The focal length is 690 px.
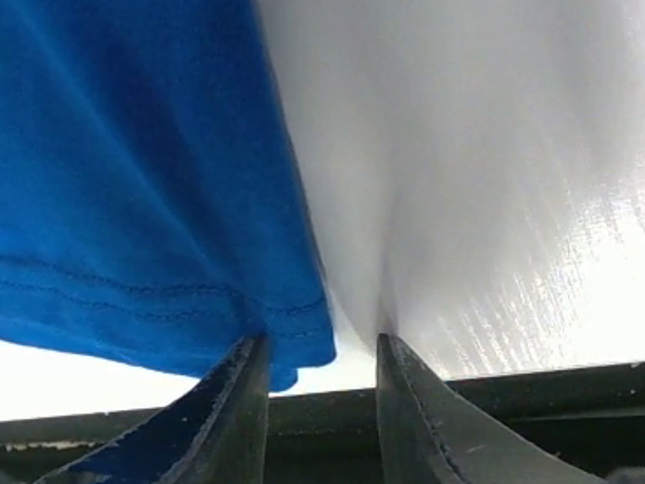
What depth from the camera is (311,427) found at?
7.52 inches

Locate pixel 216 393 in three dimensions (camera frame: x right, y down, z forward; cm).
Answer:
(-1.7, 2.4, 10.8)

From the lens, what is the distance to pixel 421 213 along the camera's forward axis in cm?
13.0

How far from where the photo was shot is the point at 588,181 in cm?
11.5

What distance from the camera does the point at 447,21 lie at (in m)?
0.107

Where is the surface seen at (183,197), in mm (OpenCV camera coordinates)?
(-27, -9, 134)

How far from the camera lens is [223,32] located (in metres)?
0.113

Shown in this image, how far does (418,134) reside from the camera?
0.394 feet

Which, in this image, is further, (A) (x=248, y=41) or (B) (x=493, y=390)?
(B) (x=493, y=390)

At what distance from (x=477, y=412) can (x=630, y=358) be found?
5.3 centimetres

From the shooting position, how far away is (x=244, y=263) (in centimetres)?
14.0

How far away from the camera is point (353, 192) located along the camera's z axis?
0.433 ft

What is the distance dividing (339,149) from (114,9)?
1.77 inches

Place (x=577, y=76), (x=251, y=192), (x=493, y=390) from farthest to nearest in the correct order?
1. (x=493, y=390)
2. (x=251, y=192)
3. (x=577, y=76)

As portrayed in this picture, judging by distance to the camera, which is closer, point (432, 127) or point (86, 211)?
point (432, 127)

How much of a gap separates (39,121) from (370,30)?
2.70 inches

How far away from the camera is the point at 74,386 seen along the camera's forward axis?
0.210m

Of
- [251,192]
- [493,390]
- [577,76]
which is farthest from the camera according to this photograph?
[493,390]

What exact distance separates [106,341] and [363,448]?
7.6 cm

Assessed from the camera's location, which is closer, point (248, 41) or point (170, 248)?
point (248, 41)

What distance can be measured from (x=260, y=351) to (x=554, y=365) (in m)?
0.062

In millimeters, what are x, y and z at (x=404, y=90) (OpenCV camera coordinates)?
(14, -25, 116)

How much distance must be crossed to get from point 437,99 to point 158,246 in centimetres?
6.6
